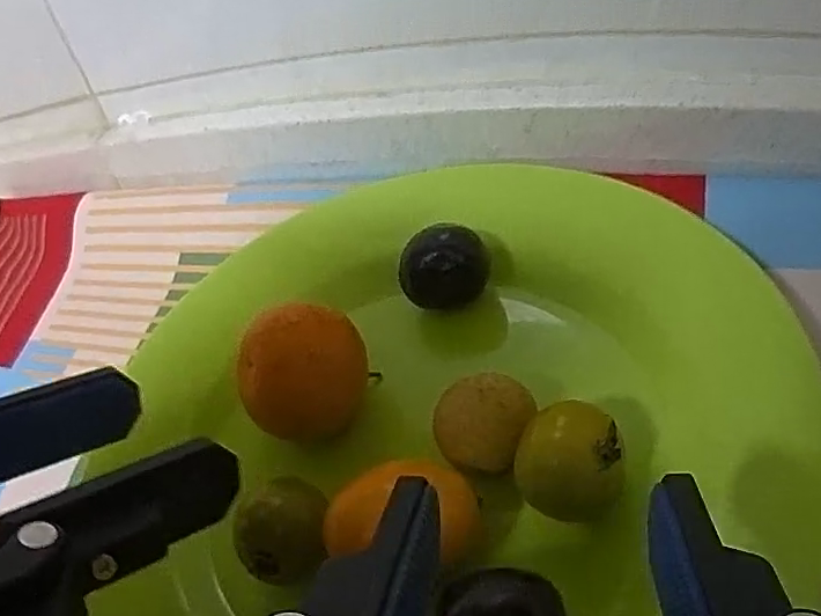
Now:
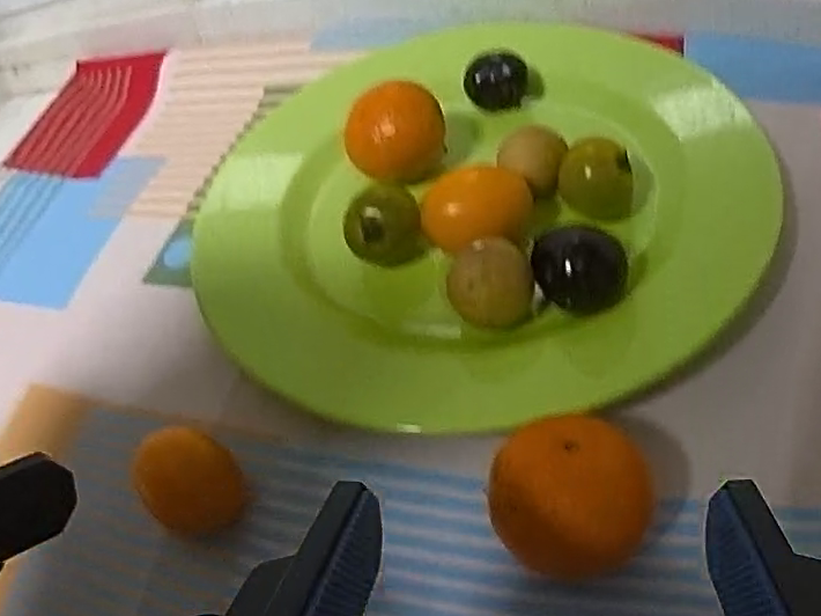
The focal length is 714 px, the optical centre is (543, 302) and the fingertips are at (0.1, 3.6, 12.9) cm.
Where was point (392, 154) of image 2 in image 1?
[296, 411]
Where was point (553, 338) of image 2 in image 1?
out of view
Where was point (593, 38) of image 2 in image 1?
[578, 192]
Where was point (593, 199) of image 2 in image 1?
[561, 502]
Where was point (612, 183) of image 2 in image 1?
[587, 480]
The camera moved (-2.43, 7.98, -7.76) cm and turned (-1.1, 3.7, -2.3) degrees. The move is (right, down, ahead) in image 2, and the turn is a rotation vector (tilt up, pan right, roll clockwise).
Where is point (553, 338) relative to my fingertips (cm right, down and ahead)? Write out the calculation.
Same point in image 1: out of view, so can't triangulate
Estimated depth ≈ 21.5 cm
Right of the camera = (x - centre x) · depth / focal length = (553 - 543) · 21.5 / 714 = 0.3 cm
Down from the camera = (y - centre y) · depth / focal length = (338 - 302) · 21.5 / 714 = 1.1 cm
Offset = (right, down, depth) - fingertips = (0.3, 1.1, 21.5) - (0.1, 3.6, 12.9) = (0.2, -2.5, 8.6) cm
Between the fingers? no
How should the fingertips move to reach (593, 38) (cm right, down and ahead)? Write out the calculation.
Same point in image 1: (578, 192)
Lens distortion: too large to triangulate
Estimated depth ≈ 31.2 cm
Right of the camera ≈ 2.3 cm
Down from the camera ≈ -12.1 cm
Offset = (right, down, depth) - fingertips = (2.3, -12.1, 31.2) - (0.1, 3.6, 12.9) = (2.2, -15.7, 18.3) cm
Between the fingers? no
